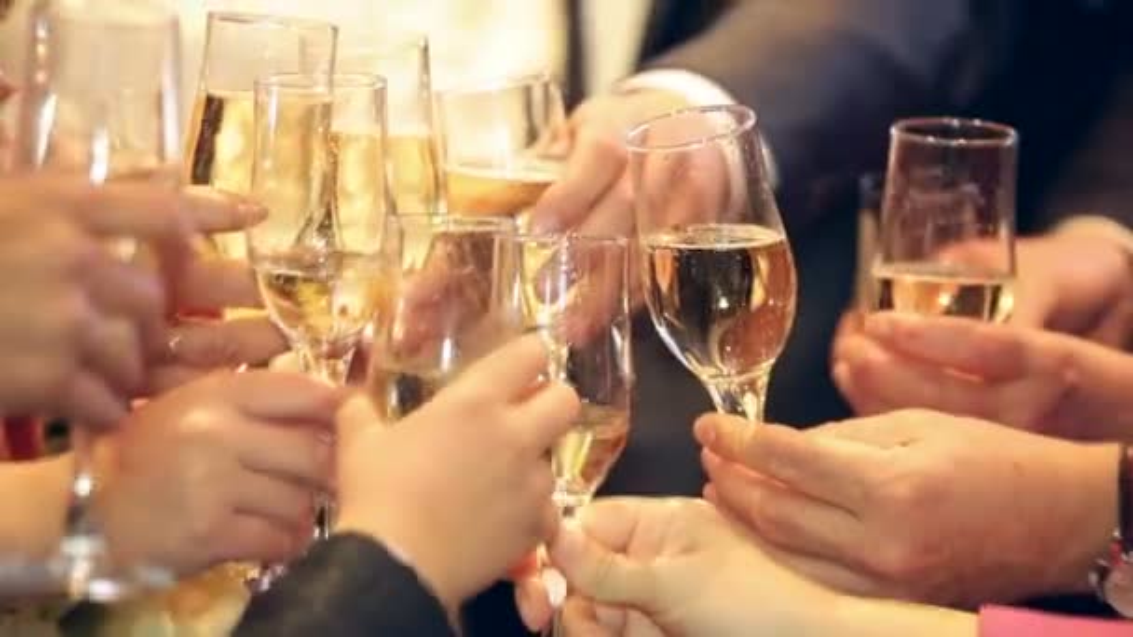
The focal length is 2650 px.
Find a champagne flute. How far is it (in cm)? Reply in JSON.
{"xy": [712, 248], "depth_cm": 99.5}
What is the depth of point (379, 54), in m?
1.168
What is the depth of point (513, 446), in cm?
91.4
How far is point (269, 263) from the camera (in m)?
0.989
